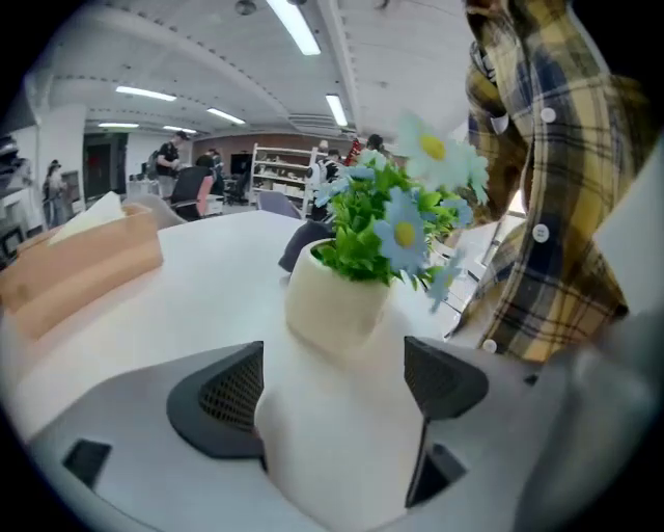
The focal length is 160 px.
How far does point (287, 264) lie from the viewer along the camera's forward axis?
8.60 inches

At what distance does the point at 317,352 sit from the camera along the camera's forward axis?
0.14 meters

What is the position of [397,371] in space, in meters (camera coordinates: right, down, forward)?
(0.065, 0.109, 0.136)

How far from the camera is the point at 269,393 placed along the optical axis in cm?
9.1

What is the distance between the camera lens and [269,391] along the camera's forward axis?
9.3 centimetres

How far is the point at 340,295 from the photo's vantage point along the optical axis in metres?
0.12

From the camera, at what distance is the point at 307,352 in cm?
13.4

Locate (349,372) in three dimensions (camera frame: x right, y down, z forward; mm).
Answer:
(13, 98, 126)

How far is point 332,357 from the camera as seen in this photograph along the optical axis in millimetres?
136

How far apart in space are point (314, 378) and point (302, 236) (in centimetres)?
16.2

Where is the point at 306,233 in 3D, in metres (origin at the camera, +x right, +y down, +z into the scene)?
(-0.037, -0.041, 0.200)

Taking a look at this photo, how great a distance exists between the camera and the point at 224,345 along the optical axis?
113 millimetres

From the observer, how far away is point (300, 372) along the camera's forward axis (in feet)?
0.38
